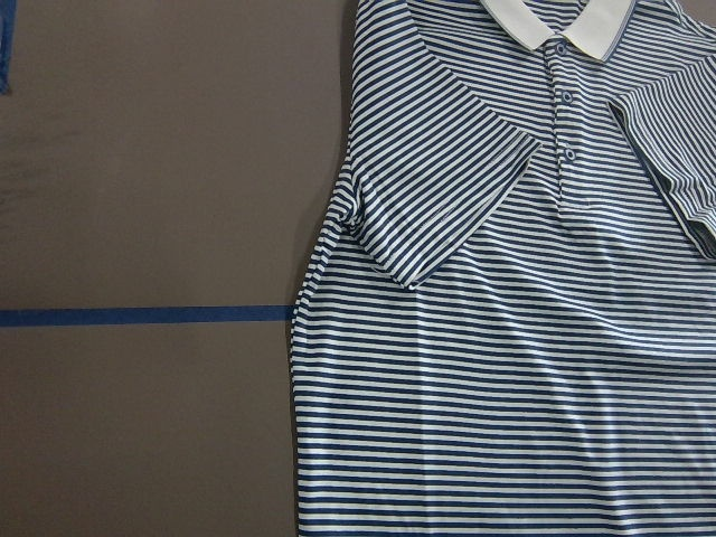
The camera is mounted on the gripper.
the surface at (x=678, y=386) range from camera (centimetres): 39.7
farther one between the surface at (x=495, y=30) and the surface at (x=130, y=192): surface at (x=495, y=30)
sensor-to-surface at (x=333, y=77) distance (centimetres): 39.5
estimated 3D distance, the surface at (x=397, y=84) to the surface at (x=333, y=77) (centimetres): 4.9
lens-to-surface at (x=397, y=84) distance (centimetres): 40.0
